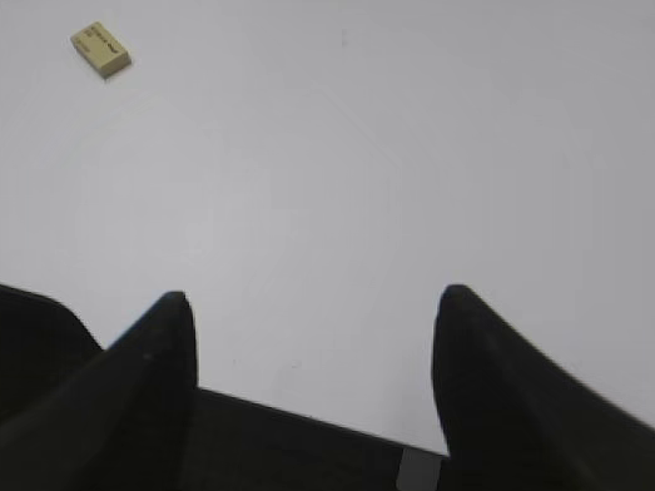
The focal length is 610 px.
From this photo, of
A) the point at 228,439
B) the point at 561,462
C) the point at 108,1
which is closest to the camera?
the point at 561,462

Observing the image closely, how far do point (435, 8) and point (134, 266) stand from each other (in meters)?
0.256

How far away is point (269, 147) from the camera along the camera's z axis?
0.362m

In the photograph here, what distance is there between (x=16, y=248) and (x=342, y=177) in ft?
0.598

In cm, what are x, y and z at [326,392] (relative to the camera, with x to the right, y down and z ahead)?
(-0.1, 7.3, 31.2)

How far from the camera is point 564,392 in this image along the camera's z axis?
0.083m

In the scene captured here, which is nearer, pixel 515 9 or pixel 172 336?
pixel 172 336

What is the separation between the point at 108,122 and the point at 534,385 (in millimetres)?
334

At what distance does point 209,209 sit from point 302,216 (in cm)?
5.2

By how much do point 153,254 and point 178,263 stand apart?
0.048ft

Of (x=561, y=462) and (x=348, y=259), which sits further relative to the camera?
(x=348, y=259)

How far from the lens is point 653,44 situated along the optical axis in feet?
1.315

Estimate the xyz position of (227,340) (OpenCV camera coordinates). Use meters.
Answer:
(-0.052, 0.048, 0.320)

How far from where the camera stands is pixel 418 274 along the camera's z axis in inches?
13.23

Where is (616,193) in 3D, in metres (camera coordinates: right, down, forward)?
(0.168, -0.030, 0.360)

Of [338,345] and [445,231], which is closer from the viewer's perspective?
[338,345]

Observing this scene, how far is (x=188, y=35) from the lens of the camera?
38.9 centimetres

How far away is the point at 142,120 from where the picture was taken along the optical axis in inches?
14.37

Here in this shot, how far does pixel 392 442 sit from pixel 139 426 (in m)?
0.243

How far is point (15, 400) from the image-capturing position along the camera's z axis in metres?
0.976

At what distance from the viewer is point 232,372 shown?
0.314 m

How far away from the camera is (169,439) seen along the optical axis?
10.4 cm

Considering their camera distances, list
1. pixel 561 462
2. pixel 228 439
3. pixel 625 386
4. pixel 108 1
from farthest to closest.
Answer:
pixel 228 439, pixel 108 1, pixel 625 386, pixel 561 462
